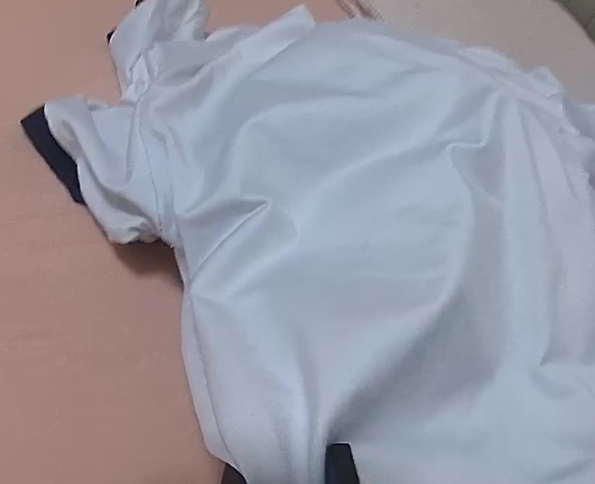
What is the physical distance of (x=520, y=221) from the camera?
18.4 cm

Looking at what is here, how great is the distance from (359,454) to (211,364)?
5.4 cm

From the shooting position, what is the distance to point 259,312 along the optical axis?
0.15m

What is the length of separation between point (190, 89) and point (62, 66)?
105 mm

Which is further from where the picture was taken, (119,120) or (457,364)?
(119,120)

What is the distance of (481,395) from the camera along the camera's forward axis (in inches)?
5.97

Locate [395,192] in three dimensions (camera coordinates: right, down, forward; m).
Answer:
(0.036, -0.019, 0.176)

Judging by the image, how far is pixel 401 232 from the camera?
0.549 feet

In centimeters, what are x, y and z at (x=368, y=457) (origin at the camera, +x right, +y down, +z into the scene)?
(2.1, 6.1, 12.9)

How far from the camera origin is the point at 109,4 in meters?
0.30

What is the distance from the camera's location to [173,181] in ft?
0.61

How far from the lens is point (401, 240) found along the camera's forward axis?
0.17 metres

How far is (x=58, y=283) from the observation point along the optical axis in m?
0.18

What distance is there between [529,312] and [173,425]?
0.14 meters

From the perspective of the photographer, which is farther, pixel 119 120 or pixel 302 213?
pixel 119 120

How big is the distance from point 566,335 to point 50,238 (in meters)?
0.22

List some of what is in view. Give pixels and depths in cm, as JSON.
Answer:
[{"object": "white shirt", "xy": [374, 233], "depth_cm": 16.7}]
